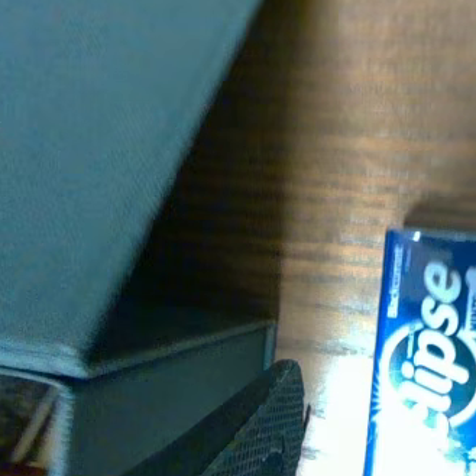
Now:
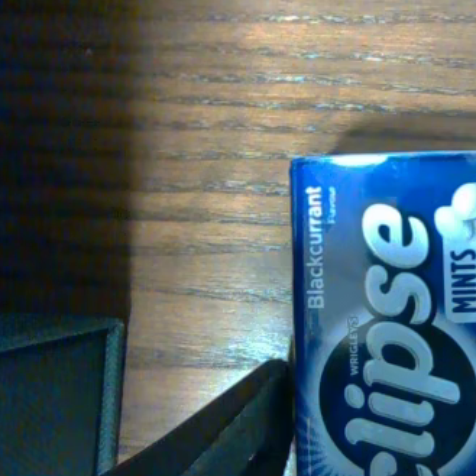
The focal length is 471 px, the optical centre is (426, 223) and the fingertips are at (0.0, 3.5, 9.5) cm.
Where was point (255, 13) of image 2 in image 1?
[361, 131]
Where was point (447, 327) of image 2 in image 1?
[465, 339]
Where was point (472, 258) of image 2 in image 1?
out of view
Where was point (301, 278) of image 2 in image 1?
[385, 300]
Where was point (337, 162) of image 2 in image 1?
[414, 235]
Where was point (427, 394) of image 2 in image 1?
[449, 375]
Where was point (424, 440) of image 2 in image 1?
[444, 400]
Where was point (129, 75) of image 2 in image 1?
[282, 166]
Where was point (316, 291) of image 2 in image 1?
[393, 308]
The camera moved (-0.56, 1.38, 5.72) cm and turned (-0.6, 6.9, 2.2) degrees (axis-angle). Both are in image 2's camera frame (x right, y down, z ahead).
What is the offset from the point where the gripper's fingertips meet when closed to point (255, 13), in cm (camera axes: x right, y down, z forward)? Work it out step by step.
Same point in image 1: (361, 131)
Lens distortion: small
Corrected for the turn = (361, 131) rotated by (0.6, -6.9, -2.2) degrees = (298, 127)
Disparity in y = 127 − 13 = 114 px
Pixels from centre = 127 − 223 = -96 px
Depth = (focal length × move down − pixels from centre × move ahead) / disparity = (471 × 1.38 − (-96) × 5.72) / 114 = (649.98 − (-549.12)) / 114 = 1199.1 / 114 = 10.5 cm
Right of the camera = (x − centre x) × depth / focal length = (255 − 426) × 10.5 / 471 = -3.8 cm
Down from the camera = (y − centre y) × depth / focal length = (13 − 223) × 10.5 / 471 = -4.7 cm
Offset = (right, down, depth) − fingertips = (-3.8, -4.7, 10.5) − (0.0, 3.5, 9.5) = (-3.8, -8.2, 1.0) cm
Between the fingers? no
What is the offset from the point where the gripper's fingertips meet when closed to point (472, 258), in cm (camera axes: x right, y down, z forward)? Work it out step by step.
Same point in image 1: out of view, so can't triangulate
Depth ≈ 7.8 cm
Right of the camera = (x − centre x) × depth / focal length = (472 − 426) × 7.8 / 471 = 0.8 cm
Down from the camera = (y − centre y) × depth / focal length = (258 − 223) × 7.8 / 471 = 0.6 cm
Offset = (right, down, depth) − fingertips = (0.8, 0.6, 7.8) − (0.0, 3.5, 9.5) = (0.8, -2.9, -1.7) cm
Between the fingers? no
